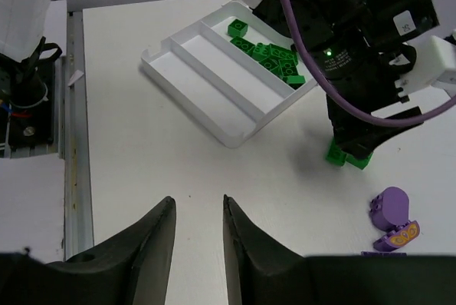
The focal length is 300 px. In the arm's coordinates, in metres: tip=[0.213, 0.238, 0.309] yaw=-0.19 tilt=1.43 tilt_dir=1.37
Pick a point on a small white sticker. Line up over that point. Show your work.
Small white sticker: at (405, 23)
Spot straight below the gripper: (194, 296)
Error right in the picture ≈ 0.188 m
Error up in the picture ≈ 0.200 m
Picture right, in the arm's axes = (cos(yaw), sin(yaw)) = (cos(-0.19), sin(-0.19)) = (0.982, -0.189)
Picture up, in the arm's axes = (-sin(yaw), cos(yaw)) = (0.189, 0.982)
Move = error right × picture right + error up × picture up = 0.188 × (0.982, -0.189) + 0.200 × (0.189, 0.982) = (0.222, 0.161) m
New position = tip + move = (0.213, 0.238) + (0.222, 0.161) = (0.435, 0.399) m
Length of the move = √(0.222² + 0.161²) = 0.274 m
Lined up before the move (within 0.02 m)? 0.274 ≥ 0.02, so no
